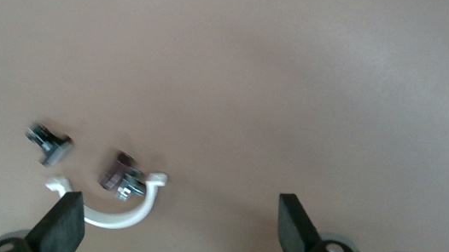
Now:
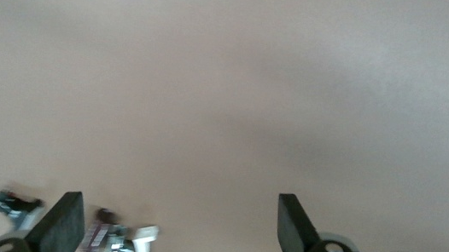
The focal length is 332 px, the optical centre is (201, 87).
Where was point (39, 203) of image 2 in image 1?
[69, 140]
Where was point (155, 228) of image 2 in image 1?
[165, 176]
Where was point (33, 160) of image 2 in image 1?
[69, 102]
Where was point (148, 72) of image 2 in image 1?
[182, 41]
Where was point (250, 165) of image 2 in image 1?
[255, 134]
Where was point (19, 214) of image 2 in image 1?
[50, 147]
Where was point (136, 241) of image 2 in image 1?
[147, 182]
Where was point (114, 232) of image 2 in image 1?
[130, 173]
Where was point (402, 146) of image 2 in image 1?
[386, 137]
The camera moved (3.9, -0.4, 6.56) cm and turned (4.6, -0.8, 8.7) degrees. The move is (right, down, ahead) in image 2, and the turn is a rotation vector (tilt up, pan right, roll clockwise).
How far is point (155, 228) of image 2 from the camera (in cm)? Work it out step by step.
Same point in image 1: (165, 176)
Lens distortion: small
With the camera's turn undone = (165, 176) rotated by (-4.6, 0.8, -8.7) degrees = (185, 209)
Shift in x = 185 - 155 = 30 px
Pixels from centre = 185 - 201 = -16 px
Depth = (focal length * move right - pixels from centre * move ahead) / shift = (332 * 3.9 - (-16) * 6.56) / 30 = (1294.8 - (-104.96)) / 30 = 1399.76 / 30 = 46.7 cm
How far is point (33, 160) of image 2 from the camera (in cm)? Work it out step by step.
Same point in image 1: (69, 102)
Lens distortion: small
With the camera's turn undone = (69, 102) rotated by (-4.6, 0.8, -8.7) degrees = (79, 148)
Shift in x = 79 - 33 = 46 px
Pixels from centre = 79 - 201 = -122 px
Depth = (focal length * move right - pixels from centre * move ahead) / shift = (332 * 3.9 - (-122) * 6.56) / 46 = (1294.8 - (-800.32)) / 46 = 2095.12 / 46 = 45.5 cm
